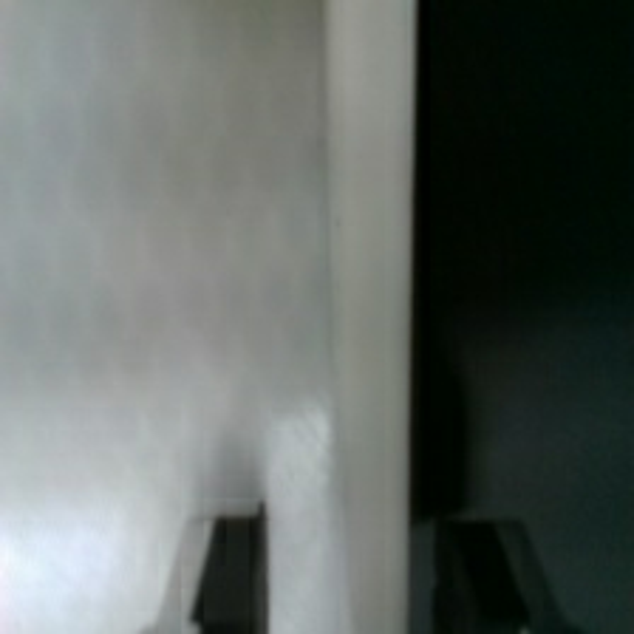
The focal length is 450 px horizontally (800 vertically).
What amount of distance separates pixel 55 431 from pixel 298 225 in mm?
46

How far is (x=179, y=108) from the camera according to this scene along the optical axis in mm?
67

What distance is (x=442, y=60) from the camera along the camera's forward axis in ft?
0.231

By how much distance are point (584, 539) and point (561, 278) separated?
0.114 feet

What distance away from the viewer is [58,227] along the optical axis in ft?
0.227

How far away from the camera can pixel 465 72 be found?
72mm

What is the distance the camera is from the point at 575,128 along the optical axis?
0.246 ft

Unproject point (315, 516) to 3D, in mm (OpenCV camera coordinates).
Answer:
(-1, 22, 84)

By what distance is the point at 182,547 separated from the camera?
0.083m

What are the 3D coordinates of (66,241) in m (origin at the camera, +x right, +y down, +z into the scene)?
(-0.040, -0.006, 0.070)

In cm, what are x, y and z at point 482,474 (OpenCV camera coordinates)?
(2.8, 1.6, 7.9)

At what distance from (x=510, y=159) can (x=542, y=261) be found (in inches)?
0.44

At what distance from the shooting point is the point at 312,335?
0.076 meters

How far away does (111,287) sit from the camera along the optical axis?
7.2 centimetres

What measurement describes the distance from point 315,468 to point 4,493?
55 millimetres

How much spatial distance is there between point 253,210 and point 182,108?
0.044 feet

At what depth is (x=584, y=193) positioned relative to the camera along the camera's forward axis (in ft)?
0.254
